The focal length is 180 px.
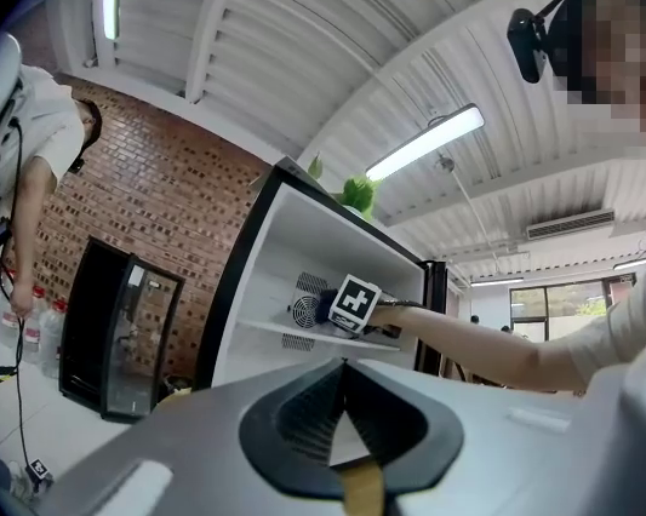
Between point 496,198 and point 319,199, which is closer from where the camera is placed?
point 319,199

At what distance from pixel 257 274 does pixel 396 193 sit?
2.368m

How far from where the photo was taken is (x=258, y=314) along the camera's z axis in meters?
0.385

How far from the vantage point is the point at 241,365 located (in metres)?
0.339

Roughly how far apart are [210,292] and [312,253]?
4.305 feet

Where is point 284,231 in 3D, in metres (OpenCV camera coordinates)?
(-0.078, -0.052, 0.365)

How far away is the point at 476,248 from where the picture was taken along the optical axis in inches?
102.53

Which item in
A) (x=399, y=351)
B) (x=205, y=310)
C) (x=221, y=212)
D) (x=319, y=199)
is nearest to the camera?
(x=319, y=199)

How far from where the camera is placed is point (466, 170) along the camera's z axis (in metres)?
1.591

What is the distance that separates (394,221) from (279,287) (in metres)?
2.623

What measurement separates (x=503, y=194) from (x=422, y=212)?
42.91 inches

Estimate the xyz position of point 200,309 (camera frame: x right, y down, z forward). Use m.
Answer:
(-0.972, 0.389, 1.293)

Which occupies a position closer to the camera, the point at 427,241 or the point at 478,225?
the point at 478,225

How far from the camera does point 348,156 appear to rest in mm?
1941

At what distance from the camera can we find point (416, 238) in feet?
9.835

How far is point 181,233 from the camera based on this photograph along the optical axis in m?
1.302

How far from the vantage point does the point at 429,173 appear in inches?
72.39

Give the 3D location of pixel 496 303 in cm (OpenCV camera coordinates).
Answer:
(390.1, 98.4, 302.2)

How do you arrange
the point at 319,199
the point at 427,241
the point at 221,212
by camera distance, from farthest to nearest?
the point at 427,241 → the point at 221,212 → the point at 319,199

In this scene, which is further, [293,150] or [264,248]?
[293,150]

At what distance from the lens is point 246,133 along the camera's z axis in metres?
1.717

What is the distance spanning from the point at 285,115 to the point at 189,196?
118.2 cm

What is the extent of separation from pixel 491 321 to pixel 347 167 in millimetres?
4372
